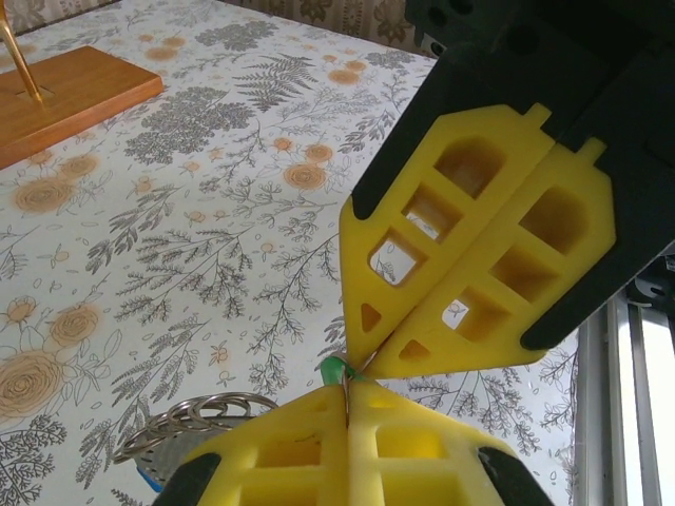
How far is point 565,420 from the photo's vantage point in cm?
25.3

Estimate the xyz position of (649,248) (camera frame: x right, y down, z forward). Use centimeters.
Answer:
(5.4, -0.1, 7.1)

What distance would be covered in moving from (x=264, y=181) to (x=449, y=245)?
0.32m

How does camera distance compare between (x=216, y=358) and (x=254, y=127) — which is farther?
(x=254, y=127)

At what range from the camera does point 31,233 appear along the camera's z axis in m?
0.31

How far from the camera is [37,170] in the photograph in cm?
35.7

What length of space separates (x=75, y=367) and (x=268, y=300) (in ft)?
0.40

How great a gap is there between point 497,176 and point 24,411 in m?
0.27

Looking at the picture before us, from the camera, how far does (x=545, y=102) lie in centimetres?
7.2

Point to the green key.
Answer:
[335,369]

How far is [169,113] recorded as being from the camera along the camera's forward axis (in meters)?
0.44

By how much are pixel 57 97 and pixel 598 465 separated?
0.54 meters

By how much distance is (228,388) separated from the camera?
0.805ft

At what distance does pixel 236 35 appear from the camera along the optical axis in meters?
0.59

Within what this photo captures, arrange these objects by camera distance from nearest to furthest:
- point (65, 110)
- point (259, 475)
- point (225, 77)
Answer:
point (259, 475) < point (65, 110) < point (225, 77)

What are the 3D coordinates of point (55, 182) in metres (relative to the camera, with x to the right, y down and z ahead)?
(-0.246, -0.061, 0.349)

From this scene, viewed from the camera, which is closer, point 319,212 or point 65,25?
point 319,212

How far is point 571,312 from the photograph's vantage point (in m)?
0.08
